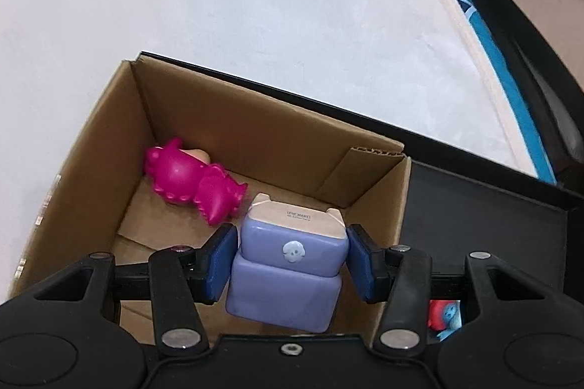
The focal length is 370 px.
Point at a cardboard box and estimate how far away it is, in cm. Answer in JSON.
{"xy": [299, 156], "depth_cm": 20.3}
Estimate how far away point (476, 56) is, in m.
0.338
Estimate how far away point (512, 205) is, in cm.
27.1
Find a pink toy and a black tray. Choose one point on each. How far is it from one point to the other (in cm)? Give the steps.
Pink toy: at (185, 178), depth ~ 20.5 cm
Black tray: at (468, 203), depth ~ 26.6 cm
Offset in the image plane ~ 20.0 cm
Depth offset = 26.6 - 20.5 = 6.1 cm
Total distance = sqrt(offset in the image plane**2 + depth offset**2) = sqrt(20.0**2 + 6.1**2) = 20.9 cm
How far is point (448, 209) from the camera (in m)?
0.262
